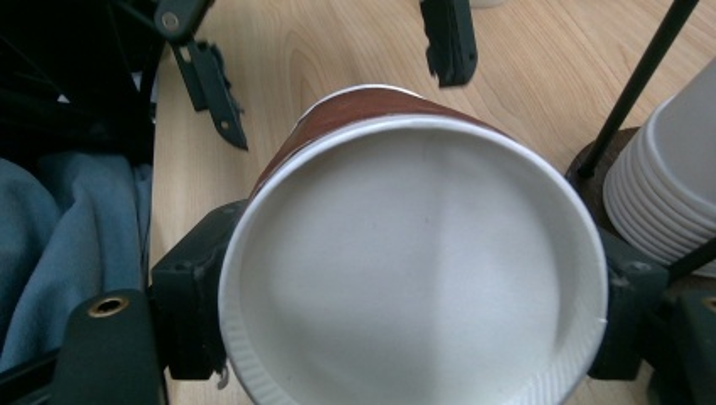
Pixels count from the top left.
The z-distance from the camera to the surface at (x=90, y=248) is 20.1cm.
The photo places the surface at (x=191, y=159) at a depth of 27.1cm.
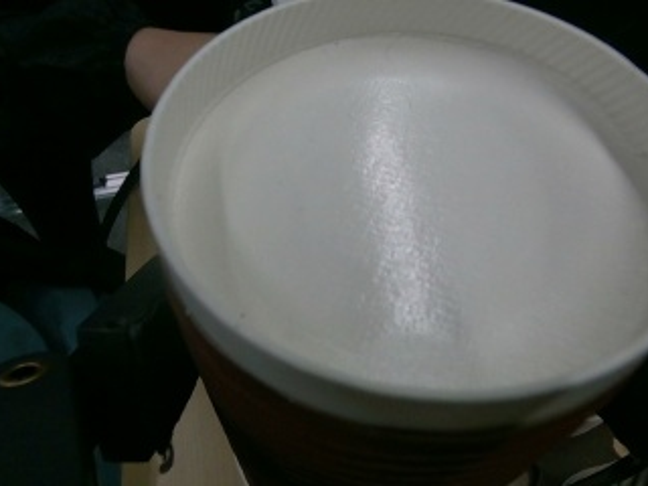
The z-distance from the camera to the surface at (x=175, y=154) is 7.9cm.
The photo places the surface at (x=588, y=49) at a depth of 8.4cm.
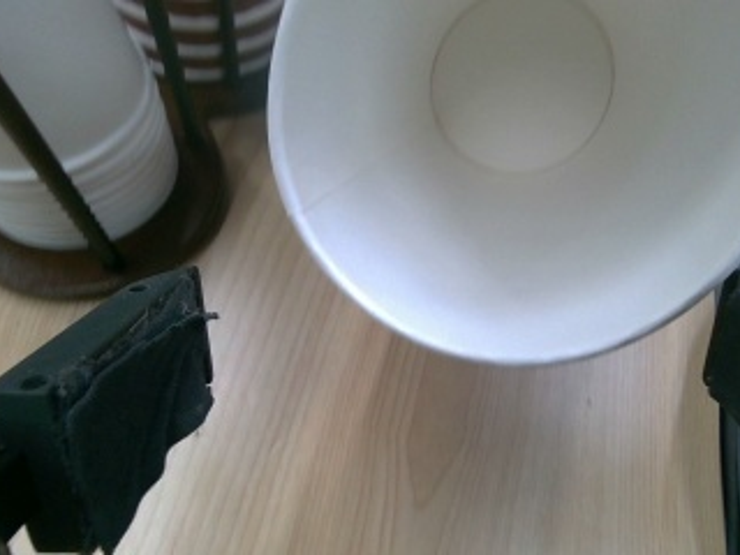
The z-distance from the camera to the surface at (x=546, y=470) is 19.4cm.
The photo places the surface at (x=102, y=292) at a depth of 19.6cm.
